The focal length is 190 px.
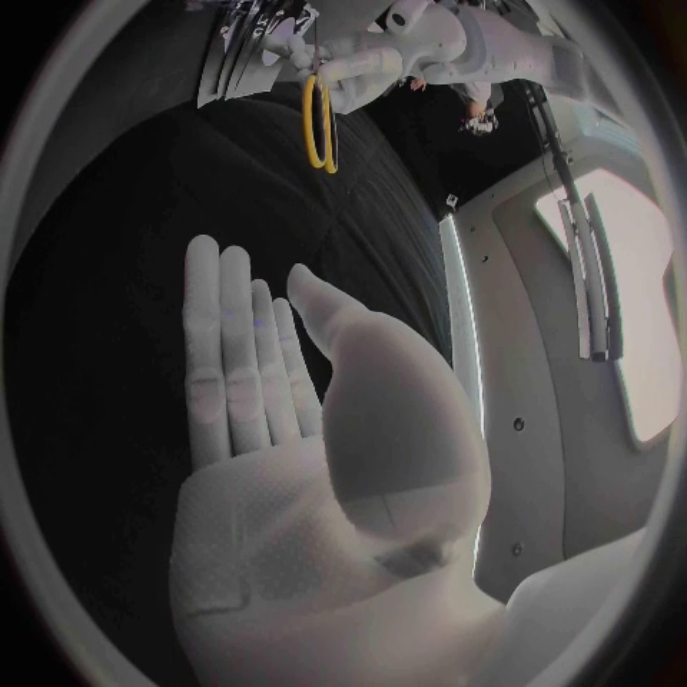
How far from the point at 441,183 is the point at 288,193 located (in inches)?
100.09

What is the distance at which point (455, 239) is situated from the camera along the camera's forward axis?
2.009 m

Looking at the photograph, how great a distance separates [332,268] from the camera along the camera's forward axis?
0.701 m

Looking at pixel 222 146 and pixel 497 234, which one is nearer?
pixel 222 146

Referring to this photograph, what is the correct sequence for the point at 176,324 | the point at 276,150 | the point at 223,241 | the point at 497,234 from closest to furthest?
1. the point at 176,324
2. the point at 223,241
3. the point at 276,150
4. the point at 497,234

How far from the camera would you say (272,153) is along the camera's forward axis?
1.981ft

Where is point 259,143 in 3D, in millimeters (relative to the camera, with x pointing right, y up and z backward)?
(-309, 629, -570)

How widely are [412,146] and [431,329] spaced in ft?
6.826

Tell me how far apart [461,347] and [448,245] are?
1.239 m

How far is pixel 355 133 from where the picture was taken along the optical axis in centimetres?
124.3

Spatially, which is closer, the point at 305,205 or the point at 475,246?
the point at 305,205

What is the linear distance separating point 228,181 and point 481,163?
2.935 metres

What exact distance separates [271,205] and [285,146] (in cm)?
33.9

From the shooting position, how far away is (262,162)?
0.563m

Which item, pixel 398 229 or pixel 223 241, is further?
pixel 398 229

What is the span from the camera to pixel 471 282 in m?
1.607

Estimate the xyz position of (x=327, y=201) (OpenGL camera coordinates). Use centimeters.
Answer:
(-4.8, 50.0, -76.4)

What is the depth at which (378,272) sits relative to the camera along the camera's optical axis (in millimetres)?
920

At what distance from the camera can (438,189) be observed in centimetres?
215.7

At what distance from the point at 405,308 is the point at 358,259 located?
393 millimetres

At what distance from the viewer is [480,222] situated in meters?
1.793

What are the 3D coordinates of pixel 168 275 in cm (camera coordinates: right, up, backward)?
(-38.4, 12.2, -32.6)

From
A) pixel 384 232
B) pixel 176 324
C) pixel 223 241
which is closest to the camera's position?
pixel 176 324
